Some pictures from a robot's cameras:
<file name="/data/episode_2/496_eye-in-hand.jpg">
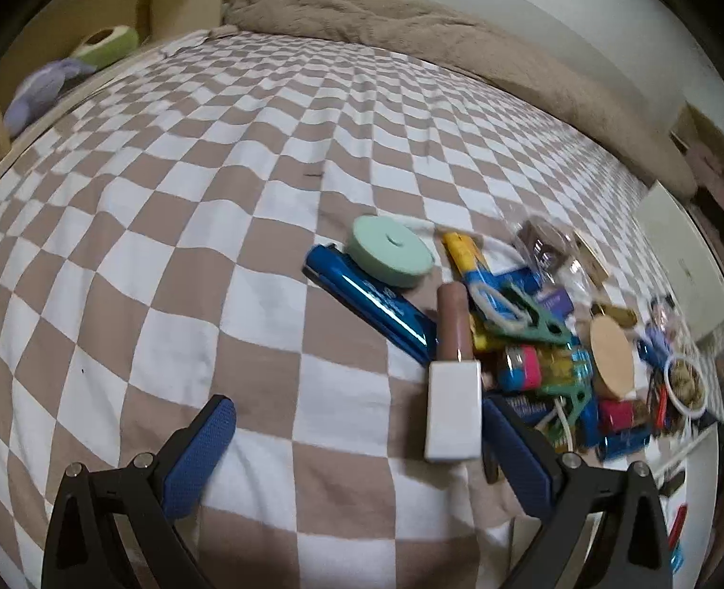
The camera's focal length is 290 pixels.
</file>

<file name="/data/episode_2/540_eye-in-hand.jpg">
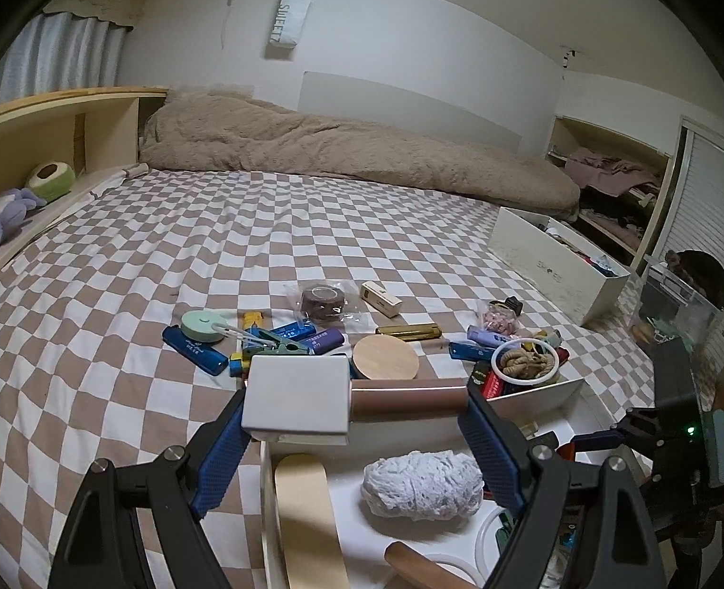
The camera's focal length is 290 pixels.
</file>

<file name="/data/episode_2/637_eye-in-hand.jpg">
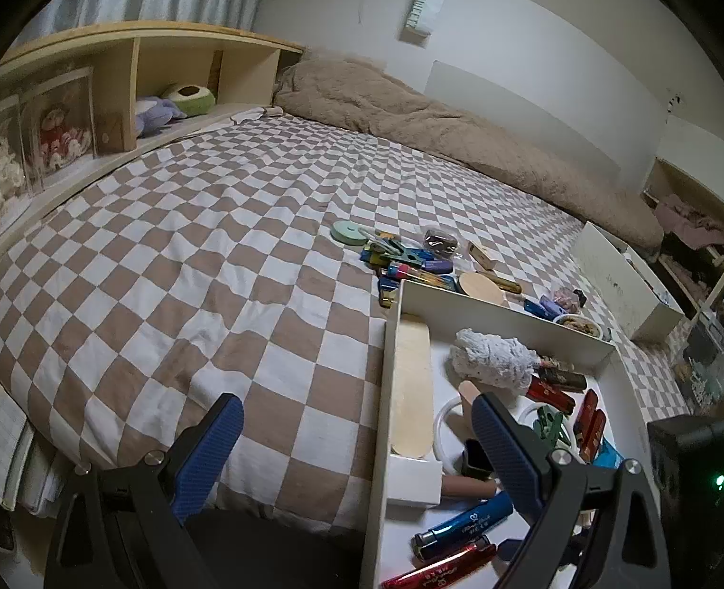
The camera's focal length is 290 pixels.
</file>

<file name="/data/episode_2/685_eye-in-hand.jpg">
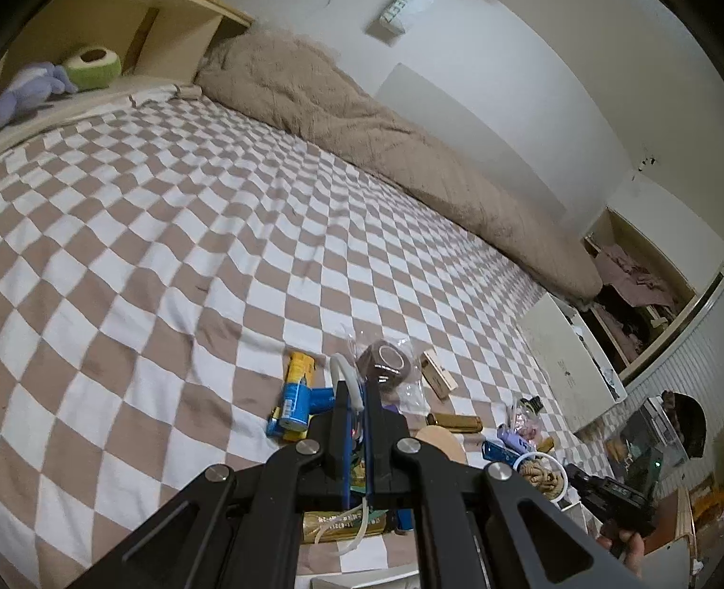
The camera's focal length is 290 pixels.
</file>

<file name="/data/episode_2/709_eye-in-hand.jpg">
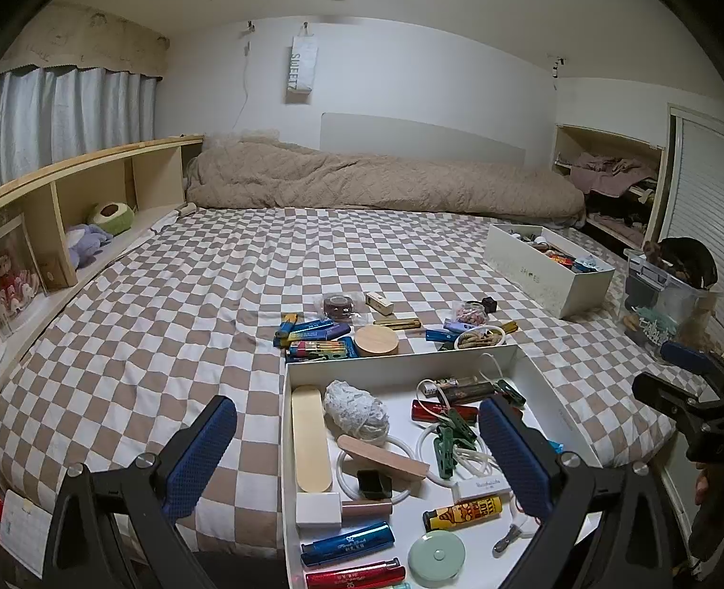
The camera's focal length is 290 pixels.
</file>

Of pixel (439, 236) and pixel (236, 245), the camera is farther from pixel (439, 236).
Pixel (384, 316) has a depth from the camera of 51.1 centimetres.
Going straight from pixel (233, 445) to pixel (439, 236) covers 85.1 centimetres.
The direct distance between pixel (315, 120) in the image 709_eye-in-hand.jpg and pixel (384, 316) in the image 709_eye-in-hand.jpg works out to 116.1 centimetres.
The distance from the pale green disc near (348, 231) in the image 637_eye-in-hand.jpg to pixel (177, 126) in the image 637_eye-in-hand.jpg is 59.4 centimetres.
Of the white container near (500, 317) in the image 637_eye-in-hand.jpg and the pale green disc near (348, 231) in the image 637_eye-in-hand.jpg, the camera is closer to the white container.
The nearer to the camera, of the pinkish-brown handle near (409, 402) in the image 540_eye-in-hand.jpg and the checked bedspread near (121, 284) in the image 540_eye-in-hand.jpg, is the pinkish-brown handle.
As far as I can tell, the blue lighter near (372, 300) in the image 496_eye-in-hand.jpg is 11.9 centimetres from the camera.
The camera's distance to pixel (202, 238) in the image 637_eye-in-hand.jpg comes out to 29.0 centimetres.
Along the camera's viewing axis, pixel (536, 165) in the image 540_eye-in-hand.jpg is 121.2 centimetres out.
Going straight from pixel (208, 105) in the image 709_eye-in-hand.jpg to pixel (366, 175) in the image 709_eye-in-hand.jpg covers 89.5 centimetres.
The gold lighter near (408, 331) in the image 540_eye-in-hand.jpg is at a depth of 32.7 centimetres.
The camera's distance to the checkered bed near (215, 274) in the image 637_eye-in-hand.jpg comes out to 25.4 centimetres.
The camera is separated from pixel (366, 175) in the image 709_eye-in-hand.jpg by 115.3 centimetres.
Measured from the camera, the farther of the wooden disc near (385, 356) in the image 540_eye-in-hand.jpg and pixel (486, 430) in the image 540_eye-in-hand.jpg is the wooden disc near (385, 356) in the image 540_eye-in-hand.jpg.
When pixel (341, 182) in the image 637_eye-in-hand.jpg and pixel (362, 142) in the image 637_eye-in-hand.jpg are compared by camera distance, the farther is pixel (362, 142) in the image 637_eye-in-hand.jpg.
